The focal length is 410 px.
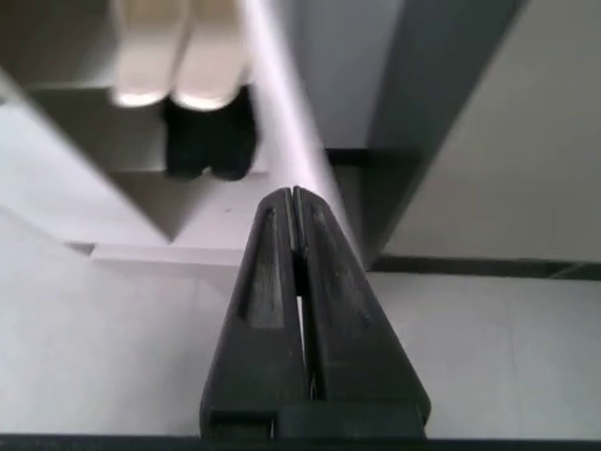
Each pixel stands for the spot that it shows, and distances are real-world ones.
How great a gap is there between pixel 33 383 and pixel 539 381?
1.249m

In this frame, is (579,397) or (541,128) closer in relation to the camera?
(541,128)

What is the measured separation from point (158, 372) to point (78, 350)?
23.0 centimetres

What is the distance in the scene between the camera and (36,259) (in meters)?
1.105

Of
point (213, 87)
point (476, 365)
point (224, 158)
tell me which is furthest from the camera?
point (476, 365)

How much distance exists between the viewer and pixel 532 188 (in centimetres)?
57.0

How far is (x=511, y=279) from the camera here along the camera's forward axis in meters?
1.056

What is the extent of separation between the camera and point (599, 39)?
33.1cm

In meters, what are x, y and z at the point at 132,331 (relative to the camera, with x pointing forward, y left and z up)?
(1.036, 0.443, -0.278)

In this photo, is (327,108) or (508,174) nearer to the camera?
(508,174)

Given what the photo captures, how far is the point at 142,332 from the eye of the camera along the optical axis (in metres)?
1.034

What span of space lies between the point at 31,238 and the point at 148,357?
0.508m

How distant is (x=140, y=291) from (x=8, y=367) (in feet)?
1.338

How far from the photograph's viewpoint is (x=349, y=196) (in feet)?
3.693

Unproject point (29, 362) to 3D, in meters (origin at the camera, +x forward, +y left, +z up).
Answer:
(1.020, 0.721, -0.366)

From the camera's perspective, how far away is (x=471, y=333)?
40.31 inches

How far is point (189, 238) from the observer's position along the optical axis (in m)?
0.945

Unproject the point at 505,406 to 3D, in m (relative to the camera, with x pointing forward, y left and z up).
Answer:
(0.976, -0.465, -0.414)

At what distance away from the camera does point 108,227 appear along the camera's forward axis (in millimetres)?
817

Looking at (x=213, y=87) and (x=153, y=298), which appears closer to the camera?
(x=213, y=87)

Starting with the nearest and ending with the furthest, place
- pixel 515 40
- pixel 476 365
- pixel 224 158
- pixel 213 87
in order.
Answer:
pixel 515 40 → pixel 213 87 → pixel 224 158 → pixel 476 365

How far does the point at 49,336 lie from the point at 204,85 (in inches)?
35.87

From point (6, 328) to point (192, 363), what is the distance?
0.538 meters
